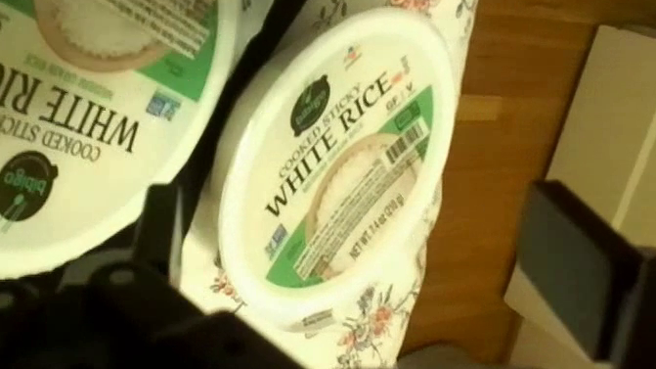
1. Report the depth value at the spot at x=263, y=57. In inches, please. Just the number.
11.1
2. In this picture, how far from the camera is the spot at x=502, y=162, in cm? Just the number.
158.9
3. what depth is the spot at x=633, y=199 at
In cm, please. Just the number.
149.1
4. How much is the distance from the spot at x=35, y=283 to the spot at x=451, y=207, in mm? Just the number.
1364
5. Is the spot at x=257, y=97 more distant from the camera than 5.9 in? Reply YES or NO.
YES
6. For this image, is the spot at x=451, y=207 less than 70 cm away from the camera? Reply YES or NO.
NO
